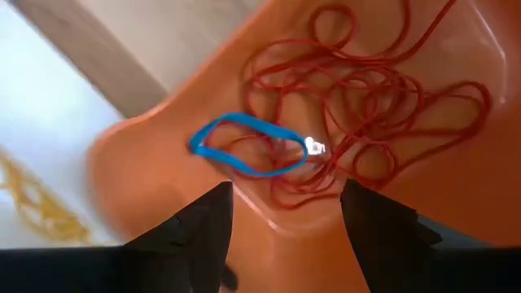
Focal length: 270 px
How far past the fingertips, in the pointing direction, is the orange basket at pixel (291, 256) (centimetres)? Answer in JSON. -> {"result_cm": 4}
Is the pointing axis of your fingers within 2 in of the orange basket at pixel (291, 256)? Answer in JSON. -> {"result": false}
